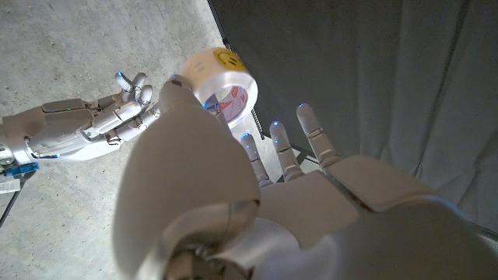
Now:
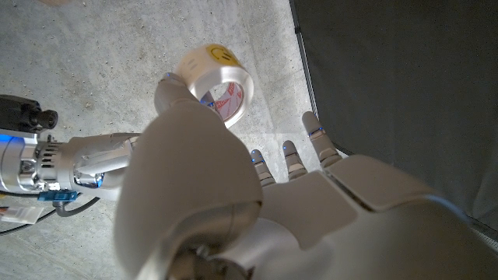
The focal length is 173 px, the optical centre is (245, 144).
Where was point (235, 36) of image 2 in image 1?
[166, 49]
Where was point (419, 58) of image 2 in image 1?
[311, 66]
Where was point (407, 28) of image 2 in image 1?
[300, 44]
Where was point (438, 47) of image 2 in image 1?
[319, 58]
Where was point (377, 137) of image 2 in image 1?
[299, 126]
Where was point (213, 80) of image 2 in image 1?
moved
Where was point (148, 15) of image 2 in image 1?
[58, 32]
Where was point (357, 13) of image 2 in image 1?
[267, 31]
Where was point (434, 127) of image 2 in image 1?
[329, 114]
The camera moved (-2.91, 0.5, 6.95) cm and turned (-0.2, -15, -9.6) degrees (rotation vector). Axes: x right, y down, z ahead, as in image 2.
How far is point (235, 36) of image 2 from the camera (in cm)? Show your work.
In image 1: (166, 49)
Lens distortion: small, but non-square pixels can throw off triangulation
Depth by eye ≈ 74.2 cm
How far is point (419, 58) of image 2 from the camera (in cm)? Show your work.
In image 1: (311, 66)
Lens distortion: small, but non-square pixels can throw off triangulation
Depth by eye ≈ 42.4 cm
